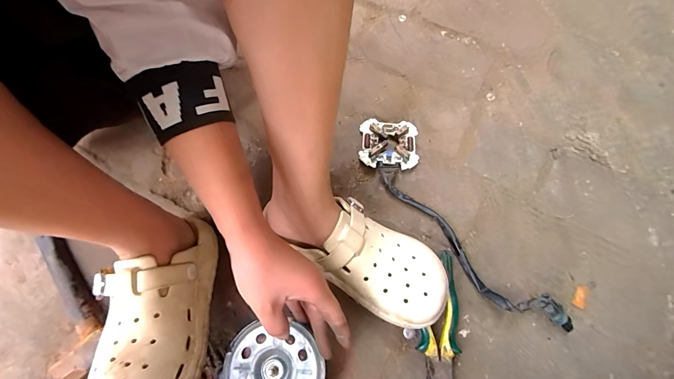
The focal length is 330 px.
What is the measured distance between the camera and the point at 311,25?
260mm

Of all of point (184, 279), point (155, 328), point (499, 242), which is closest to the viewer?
point (155, 328)

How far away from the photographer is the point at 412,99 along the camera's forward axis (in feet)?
1.832

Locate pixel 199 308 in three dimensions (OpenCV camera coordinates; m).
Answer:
(-0.159, 0.138, 0.385)

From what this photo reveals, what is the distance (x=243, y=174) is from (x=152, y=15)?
0.138m

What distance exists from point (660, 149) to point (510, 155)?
21.7 cm

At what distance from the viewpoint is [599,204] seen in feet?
1.531

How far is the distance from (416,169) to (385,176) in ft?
0.170

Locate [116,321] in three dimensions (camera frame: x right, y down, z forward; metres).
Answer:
(-0.226, 0.135, 0.341)

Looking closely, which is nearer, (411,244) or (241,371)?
(241,371)

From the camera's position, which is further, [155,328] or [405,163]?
[405,163]

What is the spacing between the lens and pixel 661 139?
0.498 meters

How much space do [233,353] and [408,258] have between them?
0.221 m

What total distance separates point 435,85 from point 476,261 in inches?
11.79

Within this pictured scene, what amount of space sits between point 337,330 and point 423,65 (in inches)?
18.28

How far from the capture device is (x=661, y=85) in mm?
539

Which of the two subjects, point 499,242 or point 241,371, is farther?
point 499,242

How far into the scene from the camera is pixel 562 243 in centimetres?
45.1

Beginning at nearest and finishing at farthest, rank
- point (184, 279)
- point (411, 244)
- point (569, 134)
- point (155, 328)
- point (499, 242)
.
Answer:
point (155, 328) < point (184, 279) < point (411, 244) < point (499, 242) < point (569, 134)

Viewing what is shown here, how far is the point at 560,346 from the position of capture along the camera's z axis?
1.329 ft

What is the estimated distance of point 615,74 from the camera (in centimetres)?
56.1

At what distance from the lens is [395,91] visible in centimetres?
56.8

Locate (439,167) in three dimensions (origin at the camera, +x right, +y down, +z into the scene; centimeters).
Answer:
(15.5, -3.4, 50.4)
